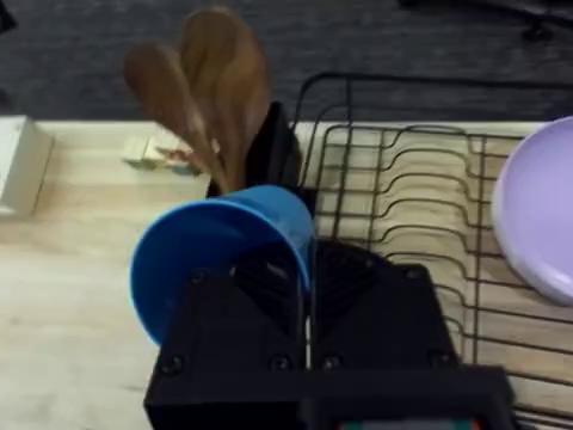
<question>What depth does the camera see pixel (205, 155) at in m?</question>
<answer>Approximately 0.37 m.</answer>
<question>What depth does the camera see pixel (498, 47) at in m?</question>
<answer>Approximately 1.53 m.</answer>
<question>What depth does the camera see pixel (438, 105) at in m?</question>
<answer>Approximately 1.45 m.</answer>
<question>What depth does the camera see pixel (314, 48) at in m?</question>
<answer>Approximately 1.68 m.</answer>
